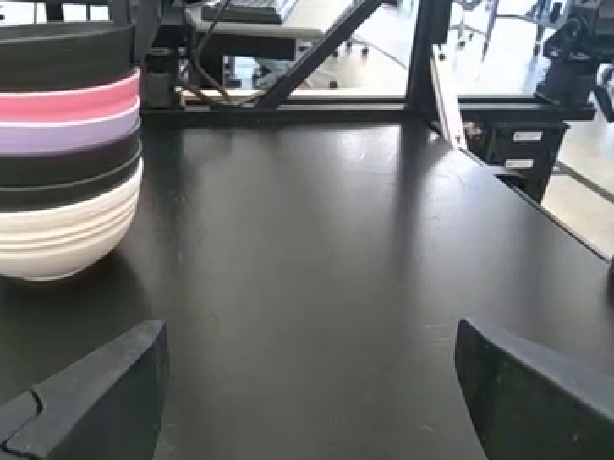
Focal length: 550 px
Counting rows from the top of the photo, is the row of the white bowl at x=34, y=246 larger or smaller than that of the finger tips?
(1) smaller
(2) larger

1

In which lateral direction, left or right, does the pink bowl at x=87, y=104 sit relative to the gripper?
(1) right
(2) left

2

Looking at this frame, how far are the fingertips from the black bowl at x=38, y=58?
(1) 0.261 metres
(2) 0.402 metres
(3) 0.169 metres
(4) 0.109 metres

1

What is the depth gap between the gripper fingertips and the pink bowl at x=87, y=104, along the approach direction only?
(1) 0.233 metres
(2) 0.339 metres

1

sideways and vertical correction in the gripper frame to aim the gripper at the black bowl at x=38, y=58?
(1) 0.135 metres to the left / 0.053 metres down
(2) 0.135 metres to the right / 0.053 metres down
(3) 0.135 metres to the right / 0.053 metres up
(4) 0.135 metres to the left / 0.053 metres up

4

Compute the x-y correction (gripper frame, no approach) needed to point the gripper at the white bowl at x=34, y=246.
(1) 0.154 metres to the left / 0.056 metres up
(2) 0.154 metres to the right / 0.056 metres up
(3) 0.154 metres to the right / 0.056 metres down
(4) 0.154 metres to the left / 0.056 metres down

4

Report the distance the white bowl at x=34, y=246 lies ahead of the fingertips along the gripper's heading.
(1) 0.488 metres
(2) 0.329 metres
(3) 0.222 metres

3

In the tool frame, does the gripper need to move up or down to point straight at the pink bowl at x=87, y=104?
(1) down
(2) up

2

